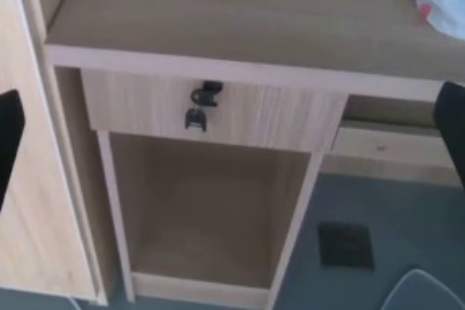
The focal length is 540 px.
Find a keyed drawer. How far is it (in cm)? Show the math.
Pixel: (265, 117)
Edge pixels: (88, 100), (337, 123)
Apparent size = sqrt((337 - 88)^2 + (123 - 100)^2) = 250 px
Physical size ≈ 27.4 cm
Depth = focal length * physical size / apparent size = 540 * 27.4 / 250 = 59.2 cm
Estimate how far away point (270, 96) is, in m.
0.557
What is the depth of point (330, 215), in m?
1.139
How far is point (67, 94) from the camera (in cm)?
60.9
